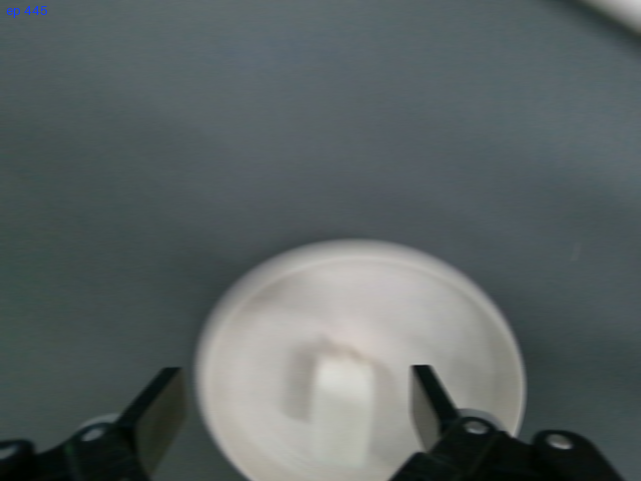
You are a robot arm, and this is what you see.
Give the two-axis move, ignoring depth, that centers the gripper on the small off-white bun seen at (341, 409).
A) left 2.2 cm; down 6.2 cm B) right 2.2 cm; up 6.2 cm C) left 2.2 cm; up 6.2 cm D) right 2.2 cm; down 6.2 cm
D
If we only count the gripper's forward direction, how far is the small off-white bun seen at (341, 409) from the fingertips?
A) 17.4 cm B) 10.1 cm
B
